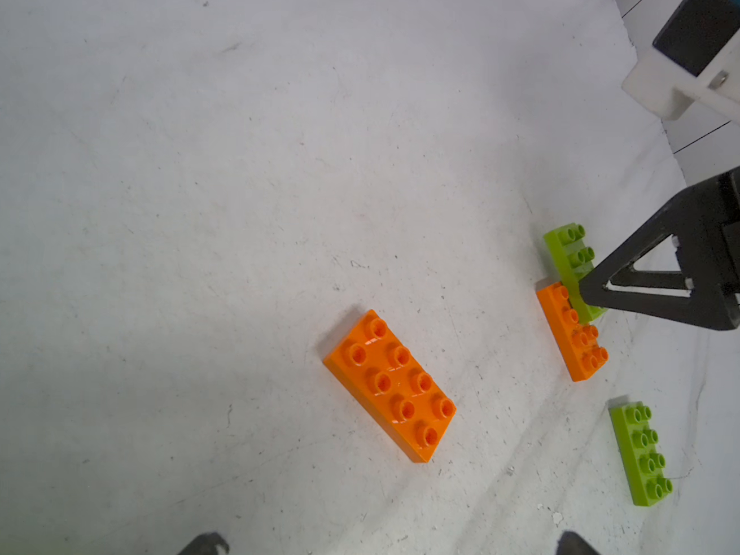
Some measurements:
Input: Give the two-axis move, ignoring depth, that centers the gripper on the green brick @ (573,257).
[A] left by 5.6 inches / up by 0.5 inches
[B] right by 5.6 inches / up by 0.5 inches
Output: [B]
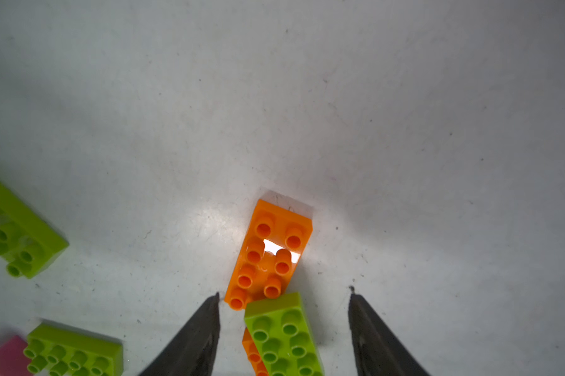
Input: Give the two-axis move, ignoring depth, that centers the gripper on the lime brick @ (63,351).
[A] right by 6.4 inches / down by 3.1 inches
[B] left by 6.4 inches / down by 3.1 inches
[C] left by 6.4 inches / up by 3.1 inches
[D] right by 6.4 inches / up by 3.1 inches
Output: [B]
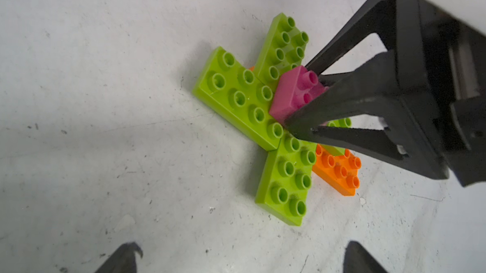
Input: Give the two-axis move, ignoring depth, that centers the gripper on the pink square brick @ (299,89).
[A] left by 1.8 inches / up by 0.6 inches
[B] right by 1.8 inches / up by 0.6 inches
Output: [B]
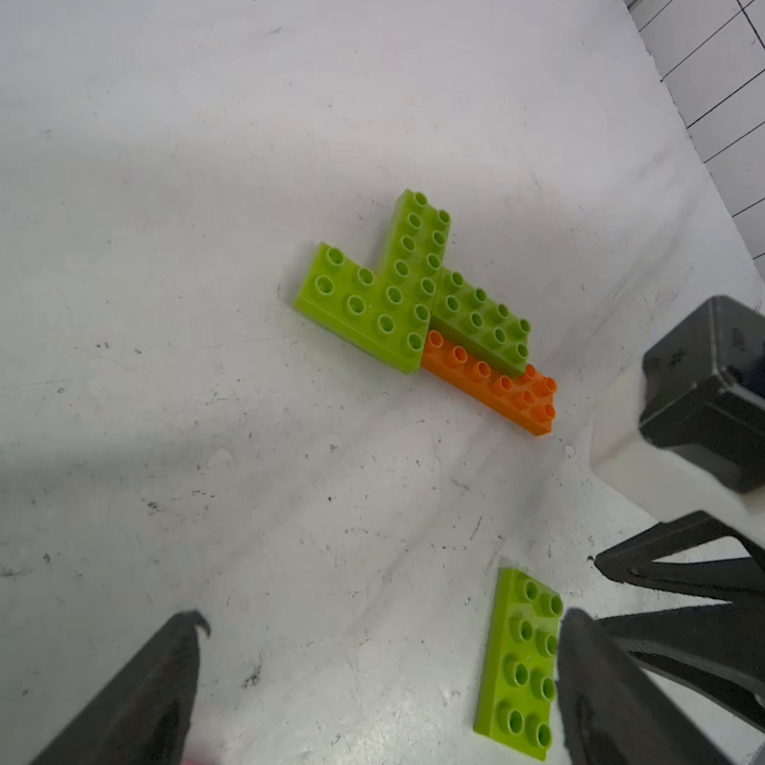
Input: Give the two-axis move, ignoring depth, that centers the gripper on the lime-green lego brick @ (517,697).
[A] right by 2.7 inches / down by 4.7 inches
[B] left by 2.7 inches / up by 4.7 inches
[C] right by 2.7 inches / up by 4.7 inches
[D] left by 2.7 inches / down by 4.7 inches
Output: [A]
